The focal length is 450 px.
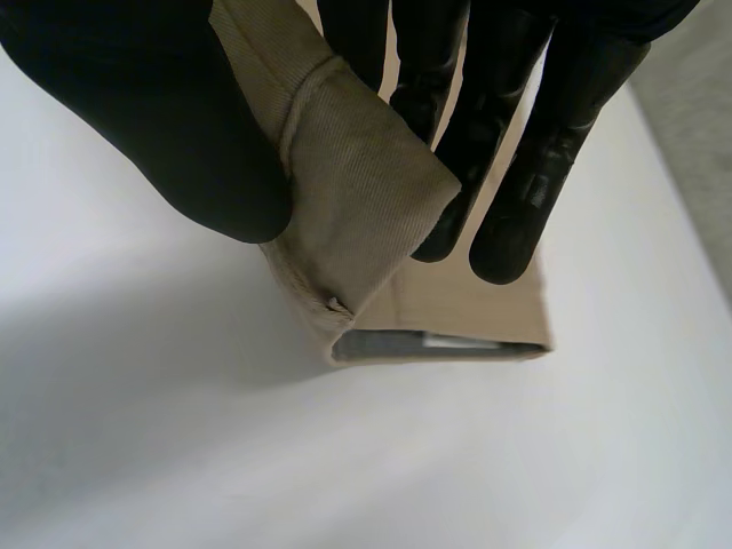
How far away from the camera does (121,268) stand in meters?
0.230

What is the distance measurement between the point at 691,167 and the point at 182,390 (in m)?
0.726

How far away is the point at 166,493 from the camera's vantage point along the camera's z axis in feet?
0.698

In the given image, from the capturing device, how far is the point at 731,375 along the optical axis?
1.946 ft

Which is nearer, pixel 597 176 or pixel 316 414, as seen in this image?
pixel 316 414

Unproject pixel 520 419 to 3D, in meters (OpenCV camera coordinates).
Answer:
(0.121, 0.113, 0.341)

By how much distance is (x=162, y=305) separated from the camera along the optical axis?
0.770ft

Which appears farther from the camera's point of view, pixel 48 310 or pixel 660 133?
pixel 660 133

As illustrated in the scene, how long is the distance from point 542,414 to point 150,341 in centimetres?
29.2

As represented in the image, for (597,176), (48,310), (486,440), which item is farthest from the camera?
(597,176)

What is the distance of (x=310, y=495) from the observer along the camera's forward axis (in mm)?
245

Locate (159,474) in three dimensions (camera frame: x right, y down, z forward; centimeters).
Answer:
(-9.7, 9.7, 21.4)

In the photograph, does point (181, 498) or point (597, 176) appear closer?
point (181, 498)

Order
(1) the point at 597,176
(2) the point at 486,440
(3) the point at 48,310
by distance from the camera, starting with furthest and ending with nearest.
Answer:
(1) the point at 597,176
(2) the point at 486,440
(3) the point at 48,310

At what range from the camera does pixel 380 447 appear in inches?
10.79

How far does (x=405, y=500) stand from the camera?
0.893 ft

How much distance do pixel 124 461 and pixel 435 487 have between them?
182 millimetres

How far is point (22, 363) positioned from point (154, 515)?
0.092m

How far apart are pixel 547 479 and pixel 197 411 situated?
263 mm

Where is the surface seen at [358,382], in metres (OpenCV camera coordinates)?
(-0.002, 0.069, 0.280)

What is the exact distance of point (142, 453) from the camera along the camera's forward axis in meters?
0.213

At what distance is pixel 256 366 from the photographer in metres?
0.251

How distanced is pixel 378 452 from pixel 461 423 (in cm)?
7.0
